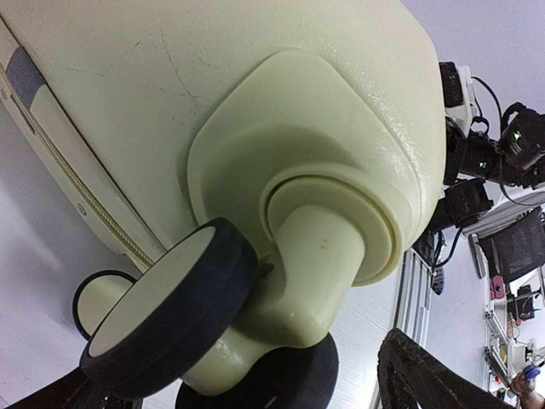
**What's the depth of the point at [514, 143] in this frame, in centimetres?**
The camera is 24 centimetres from the point at [514, 143].

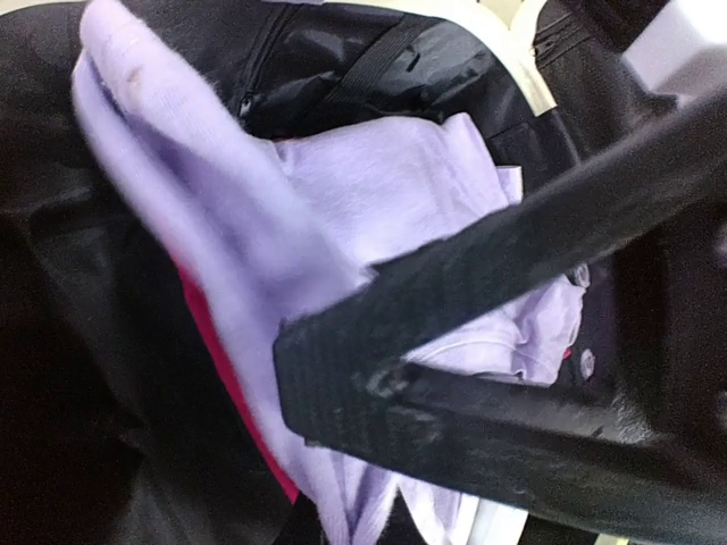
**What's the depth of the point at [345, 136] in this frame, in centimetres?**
The camera is 20 centimetres from the point at [345, 136].

